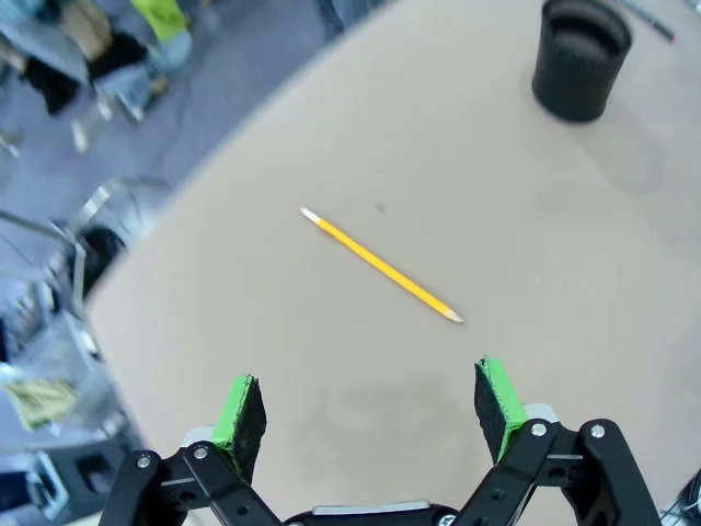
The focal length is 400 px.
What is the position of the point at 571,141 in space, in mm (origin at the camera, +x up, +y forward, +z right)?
(118, 319, 208)

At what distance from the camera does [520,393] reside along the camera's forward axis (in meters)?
0.297

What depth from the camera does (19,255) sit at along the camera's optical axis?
2039 mm

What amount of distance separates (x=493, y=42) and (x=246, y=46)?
1.705 meters

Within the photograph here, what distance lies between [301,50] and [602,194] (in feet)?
5.359

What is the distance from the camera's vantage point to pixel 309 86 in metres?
0.408

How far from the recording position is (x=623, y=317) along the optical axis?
0.281m

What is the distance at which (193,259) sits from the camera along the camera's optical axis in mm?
411

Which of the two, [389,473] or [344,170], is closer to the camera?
[389,473]

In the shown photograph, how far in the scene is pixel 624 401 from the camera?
0.878 ft

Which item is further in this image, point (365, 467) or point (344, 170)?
point (344, 170)

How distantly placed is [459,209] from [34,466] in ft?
5.337

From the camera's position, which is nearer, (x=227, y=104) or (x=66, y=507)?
(x=66, y=507)

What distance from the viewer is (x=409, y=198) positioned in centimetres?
35.4

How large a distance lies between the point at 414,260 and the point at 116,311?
0.362m

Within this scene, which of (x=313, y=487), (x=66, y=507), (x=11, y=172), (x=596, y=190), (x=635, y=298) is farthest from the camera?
(x=11, y=172)

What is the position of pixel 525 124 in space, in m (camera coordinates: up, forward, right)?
(0.136, 0.334, 0.167)

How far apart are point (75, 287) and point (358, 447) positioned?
175.1 centimetres

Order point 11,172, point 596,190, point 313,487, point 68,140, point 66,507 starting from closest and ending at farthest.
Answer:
point 596,190
point 313,487
point 66,507
point 68,140
point 11,172

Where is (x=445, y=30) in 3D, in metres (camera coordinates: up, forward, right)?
(0.262, 0.375, 0.106)

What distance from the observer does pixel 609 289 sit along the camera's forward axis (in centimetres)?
28.9

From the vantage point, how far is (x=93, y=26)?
1.287 m

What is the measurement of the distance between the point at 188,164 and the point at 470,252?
1.583 metres
